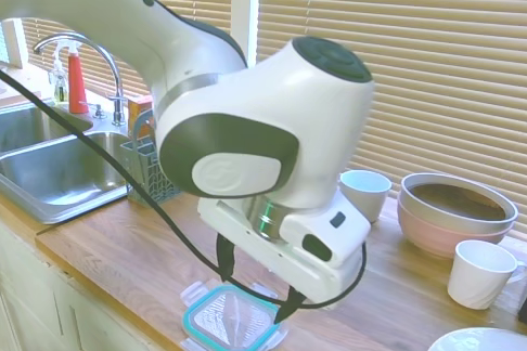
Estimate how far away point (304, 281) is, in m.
0.457
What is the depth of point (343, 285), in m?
0.413
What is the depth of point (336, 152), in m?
0.343
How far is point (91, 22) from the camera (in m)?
0.349
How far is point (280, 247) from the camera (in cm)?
45.9
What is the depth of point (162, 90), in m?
0.371
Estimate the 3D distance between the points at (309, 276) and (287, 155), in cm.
17.3
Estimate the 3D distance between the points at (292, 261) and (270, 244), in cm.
3.0
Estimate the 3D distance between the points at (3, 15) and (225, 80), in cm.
15.7
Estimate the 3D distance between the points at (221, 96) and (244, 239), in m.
0.215
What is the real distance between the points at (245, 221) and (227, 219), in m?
0.026
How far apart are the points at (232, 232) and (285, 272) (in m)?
0.077
